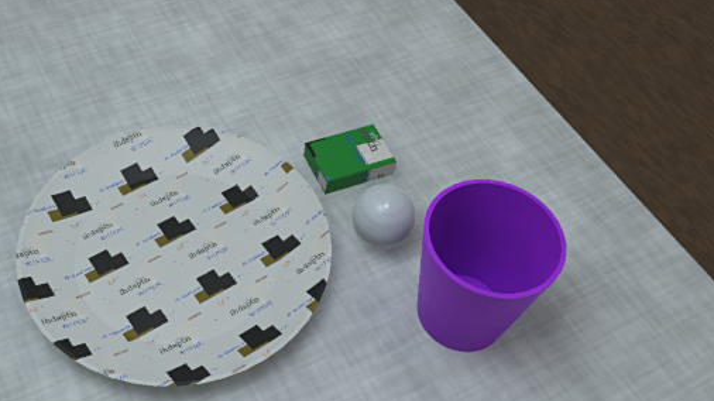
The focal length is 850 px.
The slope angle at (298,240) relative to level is 22 deg.
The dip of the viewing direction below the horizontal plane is 52 deg.
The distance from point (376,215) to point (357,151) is 0.07 meters.
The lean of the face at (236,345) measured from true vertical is 68 deg.
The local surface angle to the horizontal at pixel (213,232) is 0 deg.
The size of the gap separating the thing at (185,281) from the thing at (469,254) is 0.06 meters.
